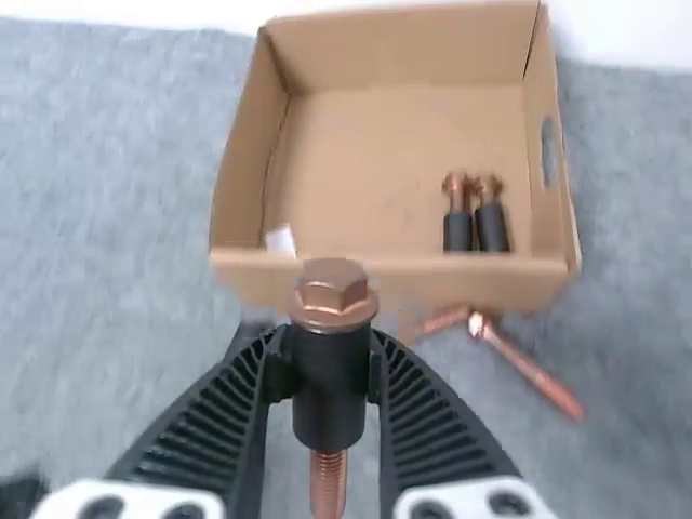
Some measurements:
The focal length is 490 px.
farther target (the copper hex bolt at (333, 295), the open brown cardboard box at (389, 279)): The open brown cardboard box.
